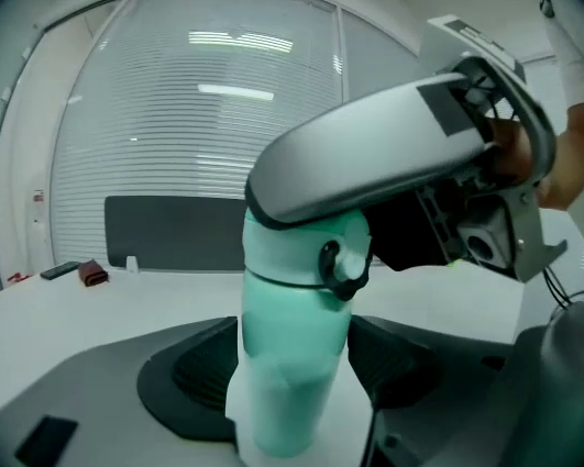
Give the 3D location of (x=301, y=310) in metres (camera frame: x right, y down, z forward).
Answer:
(0.004, 0.033, 0.068)

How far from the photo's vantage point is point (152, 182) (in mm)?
458

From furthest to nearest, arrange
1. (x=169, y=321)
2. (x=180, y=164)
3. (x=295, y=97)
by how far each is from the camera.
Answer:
(x=295, y=97) > (x=180, y=164) > (x=169, y=321)

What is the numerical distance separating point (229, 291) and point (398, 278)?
630 mm

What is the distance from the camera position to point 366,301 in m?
0.43

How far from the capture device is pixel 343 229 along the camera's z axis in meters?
0.07

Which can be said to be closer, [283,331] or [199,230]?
[283,331]

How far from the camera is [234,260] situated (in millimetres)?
553

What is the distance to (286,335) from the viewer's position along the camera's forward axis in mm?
71

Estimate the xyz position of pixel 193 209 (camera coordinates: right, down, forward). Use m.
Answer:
(-0.316, -0.078, 0.486)

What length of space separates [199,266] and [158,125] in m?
0.52

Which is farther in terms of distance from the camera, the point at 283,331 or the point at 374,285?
the point at 374,285

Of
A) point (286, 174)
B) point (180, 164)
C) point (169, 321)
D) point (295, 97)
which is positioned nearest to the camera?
point (286, 174)

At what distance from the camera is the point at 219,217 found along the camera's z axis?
0.52m

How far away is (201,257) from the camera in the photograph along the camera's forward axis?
51.7cm

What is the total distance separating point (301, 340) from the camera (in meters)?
0.07

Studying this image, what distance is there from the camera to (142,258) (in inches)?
17.70

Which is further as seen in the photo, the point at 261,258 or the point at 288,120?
the point at 288,120

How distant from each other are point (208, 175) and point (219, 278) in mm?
347

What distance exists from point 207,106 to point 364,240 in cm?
69.8

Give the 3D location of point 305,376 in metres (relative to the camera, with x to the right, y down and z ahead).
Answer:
(0.007, 0.081, 0.076)

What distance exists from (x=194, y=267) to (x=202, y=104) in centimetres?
58.0

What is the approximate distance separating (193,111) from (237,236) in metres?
0.48
